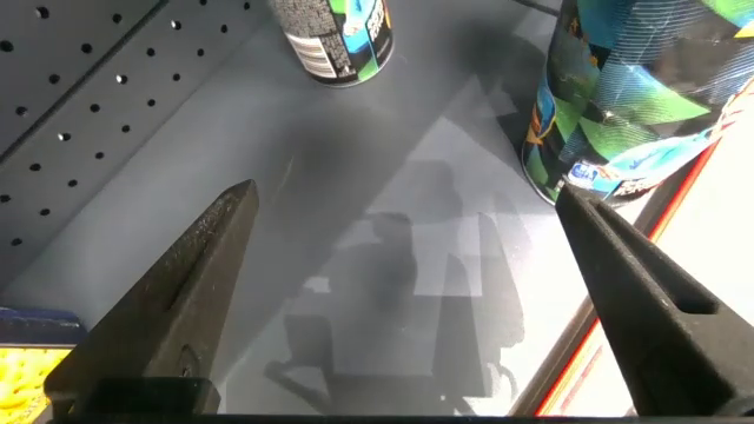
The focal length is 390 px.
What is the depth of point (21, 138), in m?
0.218
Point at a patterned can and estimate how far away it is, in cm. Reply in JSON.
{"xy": [338, 33], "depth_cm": 22.4}
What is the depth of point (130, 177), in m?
0.264
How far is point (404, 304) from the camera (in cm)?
20.0
